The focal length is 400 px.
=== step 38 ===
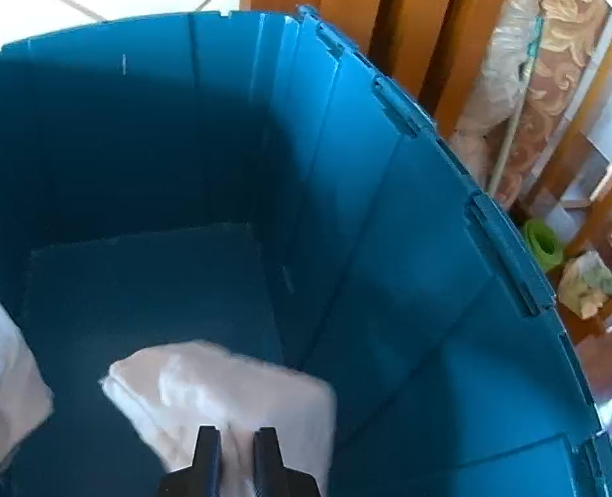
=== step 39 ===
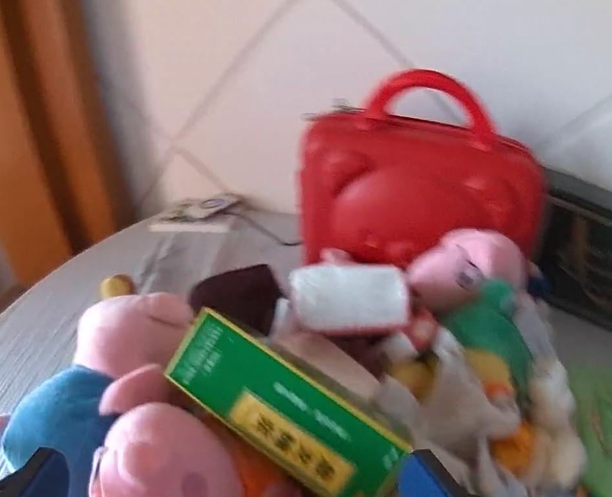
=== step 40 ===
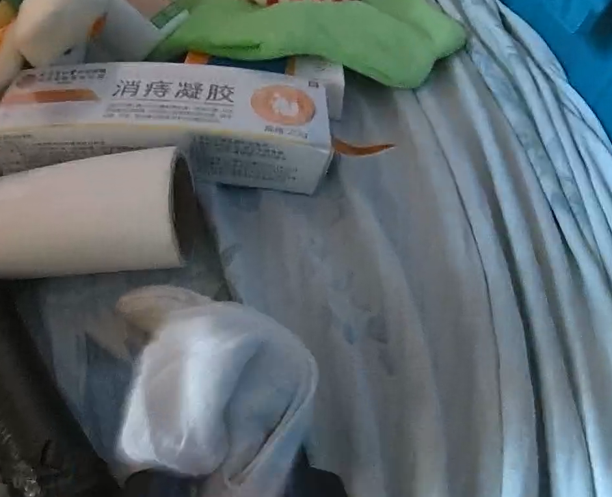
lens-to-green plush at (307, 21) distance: 0.198m
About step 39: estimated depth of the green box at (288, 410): 0.211m
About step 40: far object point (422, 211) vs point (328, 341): Point (422, 211)
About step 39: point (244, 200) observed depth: 0.753m
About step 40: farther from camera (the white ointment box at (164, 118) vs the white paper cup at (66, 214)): The white ointment box
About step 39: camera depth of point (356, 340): 0.310m
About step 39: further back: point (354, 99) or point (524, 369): Point (354, 99)
